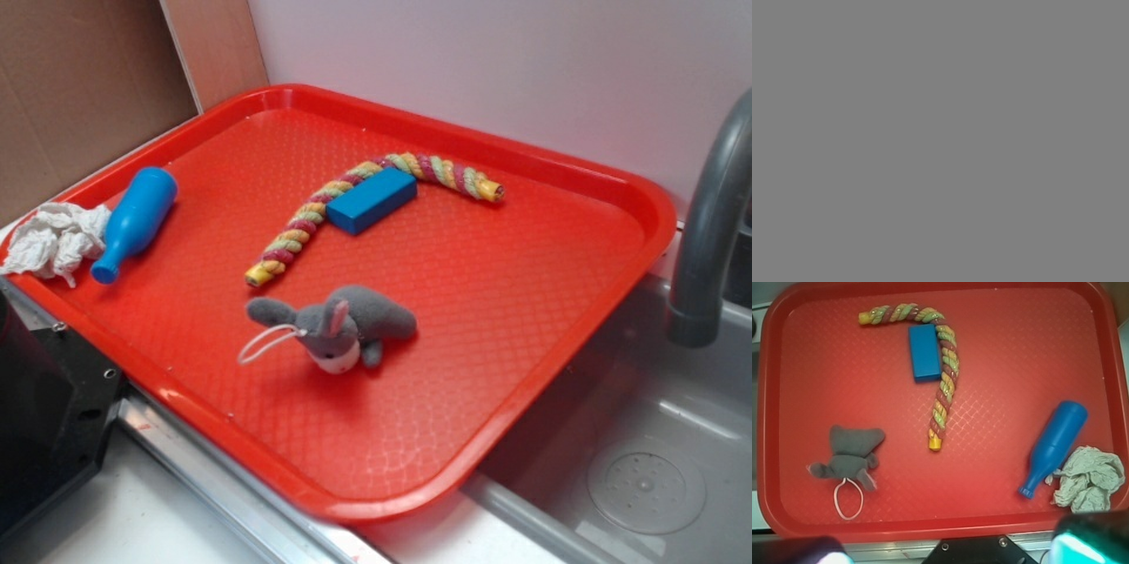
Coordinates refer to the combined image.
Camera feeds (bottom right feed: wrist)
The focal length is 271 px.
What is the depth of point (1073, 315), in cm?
31.1
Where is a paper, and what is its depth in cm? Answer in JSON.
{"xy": [1089, 477], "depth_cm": 26.9}
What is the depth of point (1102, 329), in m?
0.303
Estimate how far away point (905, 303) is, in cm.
30.8
